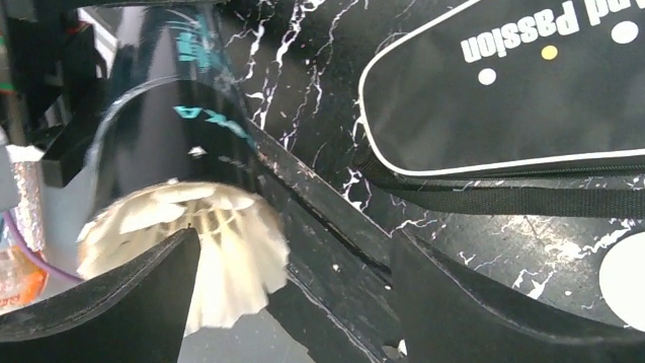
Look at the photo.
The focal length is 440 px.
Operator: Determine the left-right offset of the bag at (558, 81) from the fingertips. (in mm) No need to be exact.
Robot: Right by 165 mm
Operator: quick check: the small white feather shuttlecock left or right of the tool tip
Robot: Left
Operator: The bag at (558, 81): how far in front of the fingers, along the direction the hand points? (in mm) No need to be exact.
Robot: 144 mm
